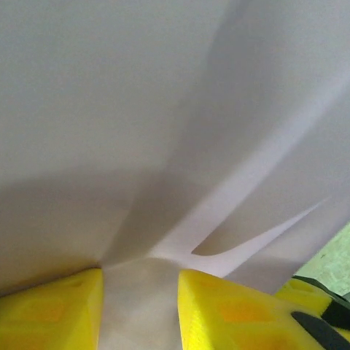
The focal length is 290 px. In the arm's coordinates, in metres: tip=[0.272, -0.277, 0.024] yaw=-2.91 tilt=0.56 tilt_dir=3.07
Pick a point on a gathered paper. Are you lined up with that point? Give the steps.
Gathered paper: pixel (128, 109)
Where the gripper would land: (135, 275)
Error right in the picture ≈ 0.002 m
Error up in the picture ≈ 0.056 m
Picture right, in the arm's axes = (cos(yaw), sin(yaw)) = (cos(-2.91), sin(-2.91)) = (-0.973, -0.230)
Picture up, in the arm's axes = (-sin(yaw), cos(yaw)) = (0.230, -0.973)
Move = error right × picture right + error up × picture up = 0.002 × (-0.973, -0.230) + 0.056 × (0.230, -0.973) = (0.011, -0.055) m
Goal = tip + move = (0.272, -0.277) + (0.011, -0.055) = (0.283, -0.332) m
Distance to move = √(0.011² + (-0.055)²) = 0.056 m
Lined up (within 0.02 m)? 0.056 ≥ 0.02, so no
